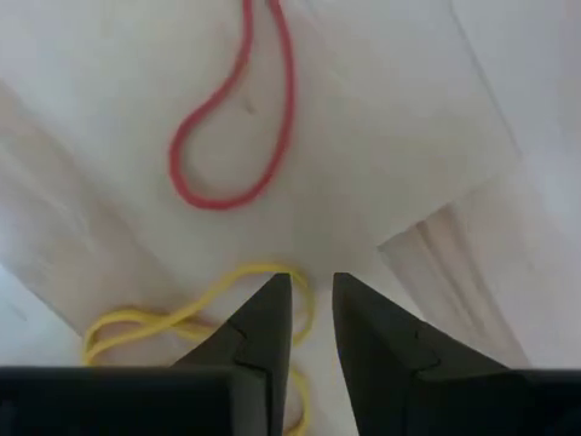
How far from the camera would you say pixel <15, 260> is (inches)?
4.3 in, roughly.
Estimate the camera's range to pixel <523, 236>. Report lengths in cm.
Around 11.3 cm.
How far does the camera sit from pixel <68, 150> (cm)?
Maybe 9.9 cm.
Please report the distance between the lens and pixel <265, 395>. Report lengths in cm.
Looks like 5.4 cm.
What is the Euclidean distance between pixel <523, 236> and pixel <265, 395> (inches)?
About 3.7 in apart.
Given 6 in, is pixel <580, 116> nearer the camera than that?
Yes
